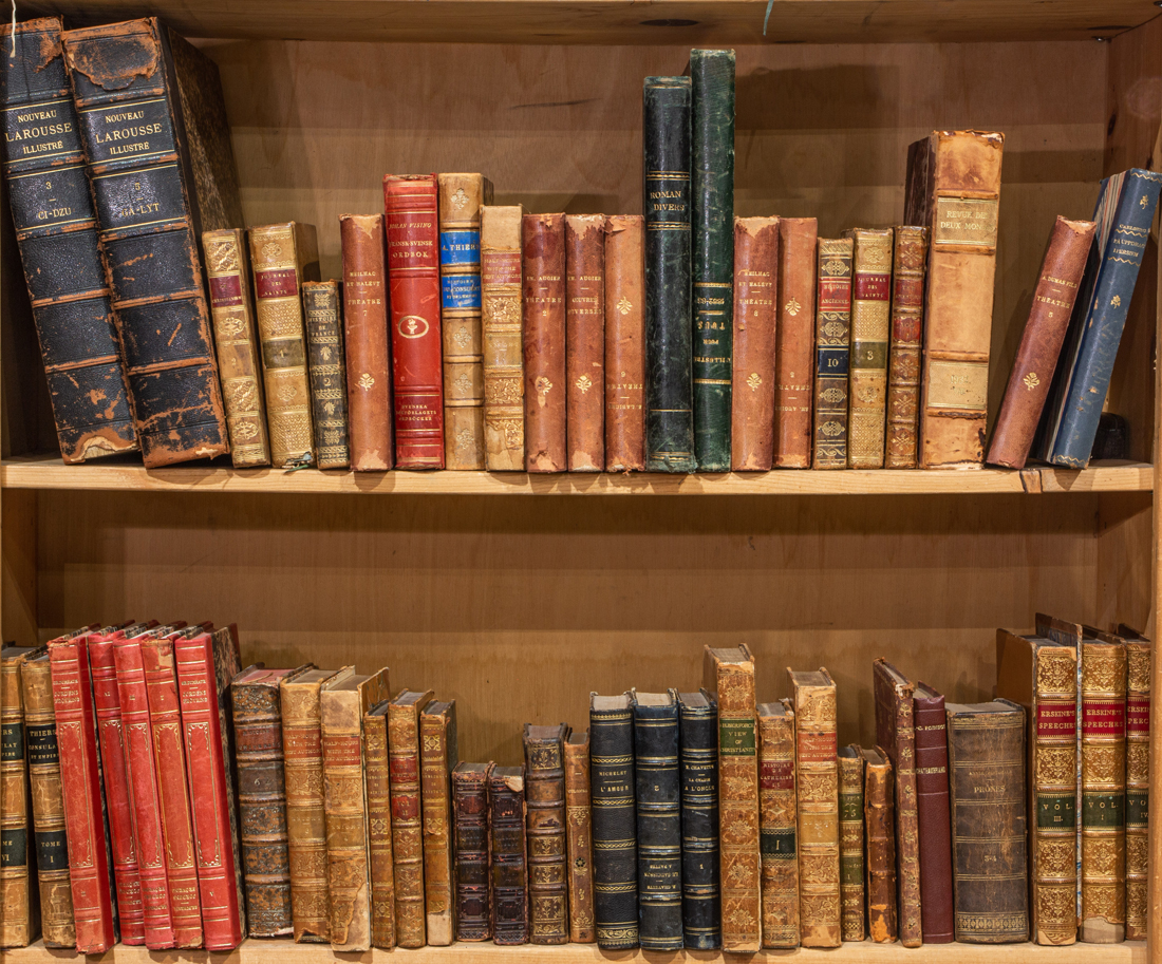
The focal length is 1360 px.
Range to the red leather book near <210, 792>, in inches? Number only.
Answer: 39.6
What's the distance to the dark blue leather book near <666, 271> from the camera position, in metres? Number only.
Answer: 0.960
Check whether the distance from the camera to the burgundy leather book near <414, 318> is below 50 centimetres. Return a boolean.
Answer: false
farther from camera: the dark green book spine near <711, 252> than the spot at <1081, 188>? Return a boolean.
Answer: false
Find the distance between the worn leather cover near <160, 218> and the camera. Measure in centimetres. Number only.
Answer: 97.6
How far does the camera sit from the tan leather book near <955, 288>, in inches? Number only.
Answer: 38.6
